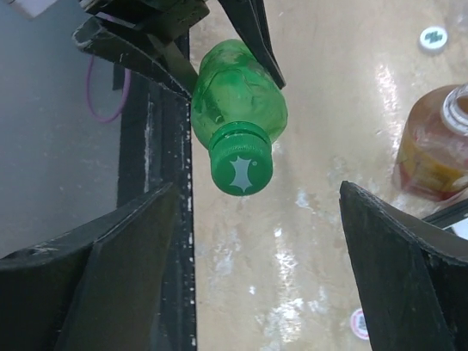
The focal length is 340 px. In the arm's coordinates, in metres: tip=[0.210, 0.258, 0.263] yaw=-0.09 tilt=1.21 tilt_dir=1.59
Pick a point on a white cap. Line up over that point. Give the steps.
White cap: pixel (434, 39)
Going straight down, the gripper lands at: (262, 193)
Offset right in the picture ~ 0.141 m
Offset up in the picture ~ 0.209 m
Picture right, in the arm's axes = (cos(yaw), sin(yaw)) = (cos(-0.09), sin(-0.09)) = (0.996, -0.090)
Picture up, in the arm's axes = (-sin(yaw), cos(yaw)) = (0.090, 0.996)
Move = offset right * picture right + offset up * picture up = 0.141 * (0.996, -0.090) + 0.209 * (0.090, 0.996) = (0.159, 0.195) m
Target = tip + move = (0.210, 0.258) + (0.159, 0.195) = (0.369, 0.453) m
Length of the move = sqrt(0.159**2 + 0.195**2) = 0.252 m
Lined up already (within 0.02 m)? 0.252 >= 0.02, so no
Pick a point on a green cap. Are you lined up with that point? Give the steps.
Green cap: pixel (240, 146)
Going straight down, the gripper lands at: (262, 193)
Offset right in the picture ~ -0.006 m
Offset up in the picture ~ 0.019 m
Picture right, in the arm's axes = (cos(yaw), sin(yaw)) = (cos(-0.09), sin(-0.09)) = (0.996, -0.090)
Picture up, in the arm's axes = (-sin(yaw), cos(yaw)) = (0.090, 0.996)
Move = offset right * picture right + offset up * picture up = -0.006 * (0.996, -0.090) + 0.019 * (0.090, 0.996) = (-0.004, 0.019) m
Target = tip + move = (0.210, 0.258) + (-0.004, 0.019) = (0.206, 0.277) m
Length of the move = sqrt((-0.004)**2 + 0.019**2) = 0.019 m
Lined up (within 0.02 m)? 0.019 < 0.02, so yes
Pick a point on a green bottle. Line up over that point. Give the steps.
Green bottle: pixel (238, 103)
Going straight down, the gripper lands at: (262, 193)
Offset right in the picture ~ -0.015 m
Offset up in the picture ~ 0.050 m
Picture right, in the arm's axes = (cos(yaw), sin(yaw)) = (cos(-0.09), sin(-0.09)) = (0.996, -0.090)
Picture up, in the arm's axes = (-sin(yaw), cos(yaw)) = (0.090, 0.996)
Move = offset right * picture right + offset up * picture up = -0.015 * (0.996, -0.090) + 0.050 * (0.090, 0.996) = (-0.010, 0.051) m
Target = tip + move = (0.210, 0.258) + (-0.010, 0.051) = (0.200, 0.309) m
Length of the move = sqrt((-0.010)**2 + 0.051**2) = 0.052 m
Lined up already (within 0.02 m)? 0.052 >= 0.02, so no
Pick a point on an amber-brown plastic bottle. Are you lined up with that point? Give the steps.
Amber-brown plastic bottle: pixel (458, 125)
Going straight down, the gripper lands at: (262, 193)
Offset right in the picture ~ 0.103 m
Offset up in the picture ~ 0.046 m
Picture right, in the arm's axes = (cos(yaw), sin(yaw)) = (cos(-0.09), sin(-0.09)) = (0.996, -0.090)
Picture up, in the arm's axes = (-sin(yaw), cos(yaw)) = (0.090, 0.996)
Move = offset right * picture right + offset up * picture up = 0.103 * (0.996, -0.090) + 0.046 * (0.090, 0.996) = (0.107, 0.037) m
Target = tip + move = (0.210, 0.258) + (0.107, 0.037) = (0.317, 0.295) m
Length of the move = sqrt(0.107**2 + 0.037**2) = 0.113 m
Lined up (within 0.02 m)? 0.113 >= 0.02, so no
